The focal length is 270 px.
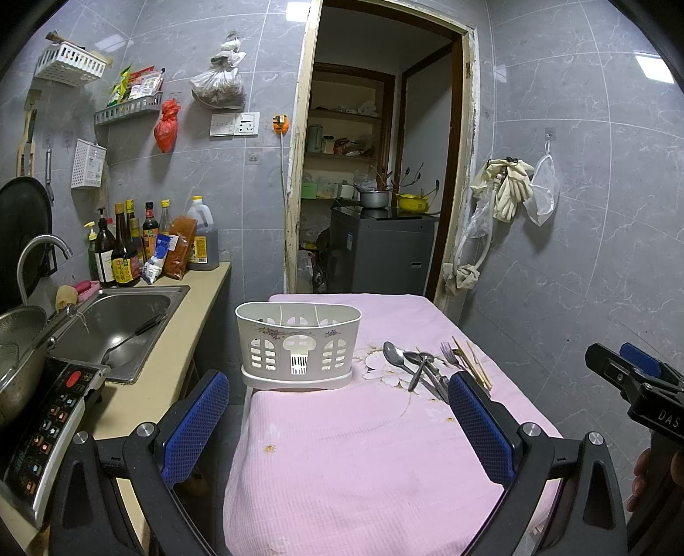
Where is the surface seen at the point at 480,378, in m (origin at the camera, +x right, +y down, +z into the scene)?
(0.268, 0.189, 0.442)

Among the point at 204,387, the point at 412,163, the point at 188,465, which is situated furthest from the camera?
the point at 412,163

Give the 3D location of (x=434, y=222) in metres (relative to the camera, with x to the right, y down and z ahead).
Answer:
(0.546, -0.335, 1.514)

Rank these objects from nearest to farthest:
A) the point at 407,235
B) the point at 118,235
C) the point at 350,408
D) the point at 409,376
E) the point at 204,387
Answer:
the point at 204,387 → the point at 350,408 → the point at 409,376 → the point at 118,235 → the point at 407,235

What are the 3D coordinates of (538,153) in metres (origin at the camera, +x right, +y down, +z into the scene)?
(0.732, -0.482, 0.727)

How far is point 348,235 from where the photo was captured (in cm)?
149.5

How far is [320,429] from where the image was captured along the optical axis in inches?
13.05

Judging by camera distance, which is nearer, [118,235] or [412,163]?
[118,235]

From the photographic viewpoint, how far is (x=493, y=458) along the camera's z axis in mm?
60

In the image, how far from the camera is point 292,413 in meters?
0.356

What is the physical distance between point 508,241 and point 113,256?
142.4 centimetres

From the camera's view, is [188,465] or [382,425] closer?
[188,465]

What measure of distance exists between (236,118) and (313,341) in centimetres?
80.5

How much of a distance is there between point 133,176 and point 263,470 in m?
1.020

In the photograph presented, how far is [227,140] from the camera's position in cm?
77.7

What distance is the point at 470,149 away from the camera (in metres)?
0.980

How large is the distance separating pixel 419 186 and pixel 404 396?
160.1cm

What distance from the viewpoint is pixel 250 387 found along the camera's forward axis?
40.7cm

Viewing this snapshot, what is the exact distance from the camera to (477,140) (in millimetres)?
958

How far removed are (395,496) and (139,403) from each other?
392 mm

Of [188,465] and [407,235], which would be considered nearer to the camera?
[188,465]

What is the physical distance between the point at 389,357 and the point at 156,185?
942 mm

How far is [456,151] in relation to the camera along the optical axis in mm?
1038
